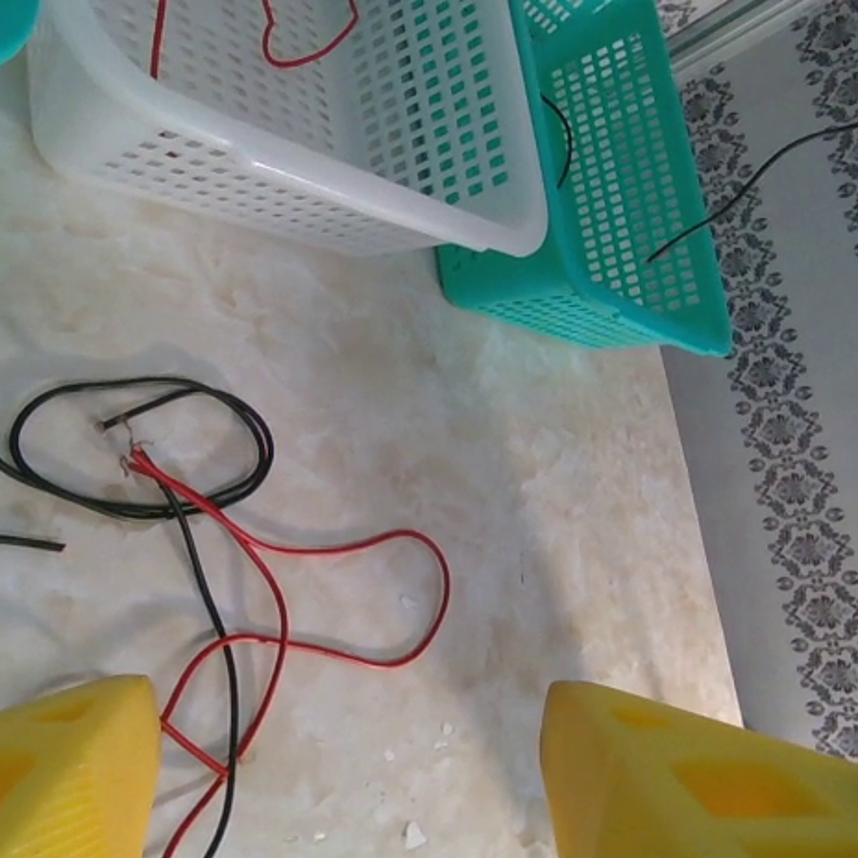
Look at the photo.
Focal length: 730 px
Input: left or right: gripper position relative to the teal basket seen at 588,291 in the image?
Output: Left
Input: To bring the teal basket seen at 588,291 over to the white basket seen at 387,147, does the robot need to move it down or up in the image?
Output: Up
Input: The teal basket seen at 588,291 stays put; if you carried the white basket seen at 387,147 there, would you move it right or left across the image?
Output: Right
